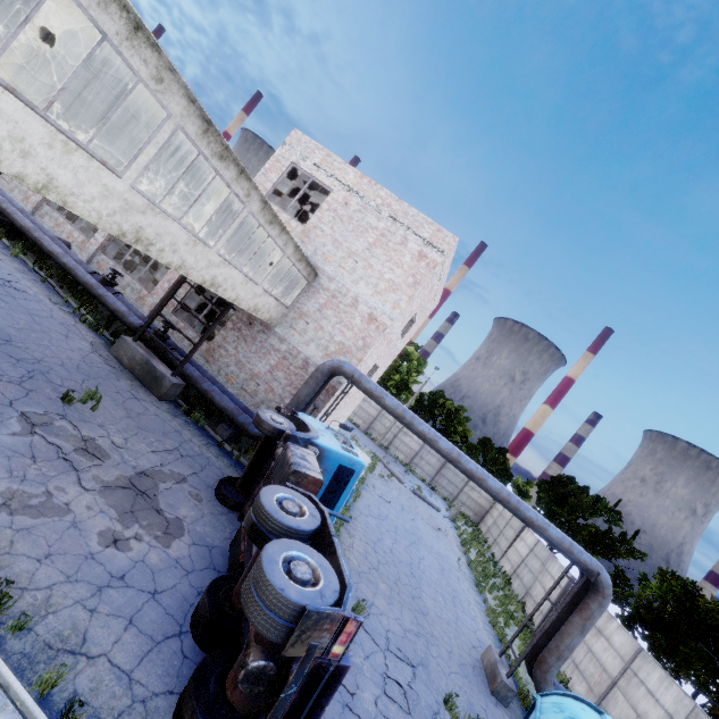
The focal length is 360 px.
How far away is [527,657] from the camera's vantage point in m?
12.6

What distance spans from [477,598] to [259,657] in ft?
57.3

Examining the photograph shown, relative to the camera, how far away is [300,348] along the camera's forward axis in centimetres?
1609

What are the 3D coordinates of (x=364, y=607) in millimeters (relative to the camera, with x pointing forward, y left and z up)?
(10224, -123, -6937)

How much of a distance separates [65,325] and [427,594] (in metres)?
17.3

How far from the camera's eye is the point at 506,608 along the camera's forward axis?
1890 cm

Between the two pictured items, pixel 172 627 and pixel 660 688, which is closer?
pixel 172 627

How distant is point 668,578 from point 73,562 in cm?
3107

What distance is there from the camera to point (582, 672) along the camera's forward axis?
16263 millimetres

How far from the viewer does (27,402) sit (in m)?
8.50

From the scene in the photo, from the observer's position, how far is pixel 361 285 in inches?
632

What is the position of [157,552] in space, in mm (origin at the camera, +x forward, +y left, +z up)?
(7400, 4125, -3927)

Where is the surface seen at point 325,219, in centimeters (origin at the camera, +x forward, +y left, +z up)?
(1665, 157, 643)

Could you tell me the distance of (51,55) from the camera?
7.52 metres

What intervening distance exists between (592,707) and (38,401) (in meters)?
15.0

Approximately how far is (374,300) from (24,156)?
11952mm

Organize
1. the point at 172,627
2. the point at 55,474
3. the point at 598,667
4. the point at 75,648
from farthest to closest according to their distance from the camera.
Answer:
the point at 598,667, the point at 55,474, the point at 172,627, the point at 75,648

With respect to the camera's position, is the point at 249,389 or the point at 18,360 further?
the point at 249,389

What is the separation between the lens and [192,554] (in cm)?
799

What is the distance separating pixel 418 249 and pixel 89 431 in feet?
43.8

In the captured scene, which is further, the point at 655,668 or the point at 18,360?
the point at 655,668

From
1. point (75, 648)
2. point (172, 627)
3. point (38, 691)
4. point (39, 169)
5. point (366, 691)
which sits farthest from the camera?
point (366, 691)

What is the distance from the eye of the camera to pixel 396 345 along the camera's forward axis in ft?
73.3
